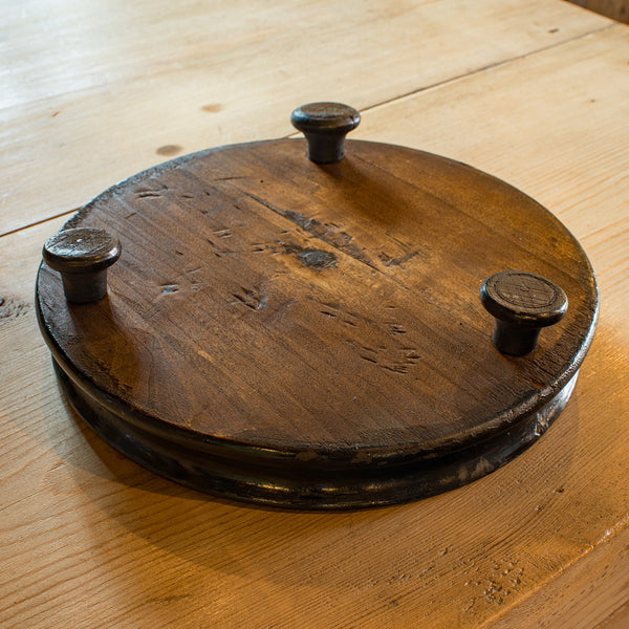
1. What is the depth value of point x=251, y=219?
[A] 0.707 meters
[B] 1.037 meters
A
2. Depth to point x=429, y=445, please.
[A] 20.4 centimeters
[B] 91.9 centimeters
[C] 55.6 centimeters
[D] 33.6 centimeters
C
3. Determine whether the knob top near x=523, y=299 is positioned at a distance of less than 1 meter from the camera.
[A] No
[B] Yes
B
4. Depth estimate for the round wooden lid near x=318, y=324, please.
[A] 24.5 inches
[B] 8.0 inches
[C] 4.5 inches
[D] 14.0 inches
A
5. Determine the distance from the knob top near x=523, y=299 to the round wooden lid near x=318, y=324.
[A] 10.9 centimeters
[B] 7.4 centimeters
A
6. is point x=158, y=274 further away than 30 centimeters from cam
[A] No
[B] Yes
B
